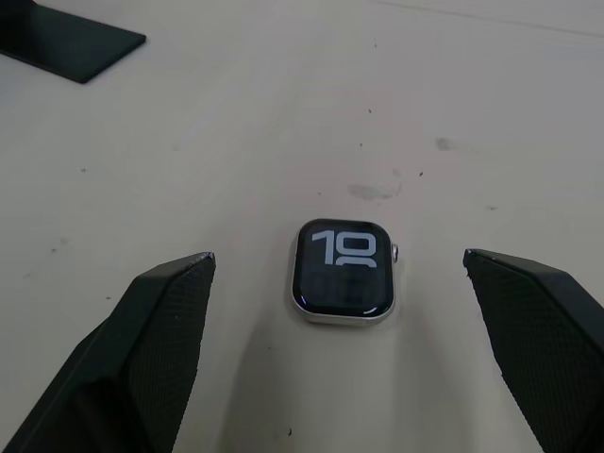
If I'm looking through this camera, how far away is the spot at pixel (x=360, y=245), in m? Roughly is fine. 0.13 meters
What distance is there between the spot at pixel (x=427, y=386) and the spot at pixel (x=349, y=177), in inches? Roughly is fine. 3 inches
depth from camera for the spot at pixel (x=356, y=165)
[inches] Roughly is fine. 6 inches
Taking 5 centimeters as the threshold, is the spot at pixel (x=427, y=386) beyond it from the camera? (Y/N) Y
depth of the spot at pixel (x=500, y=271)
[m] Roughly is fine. 0.09 meters
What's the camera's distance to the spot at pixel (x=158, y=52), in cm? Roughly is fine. 22 centimeters
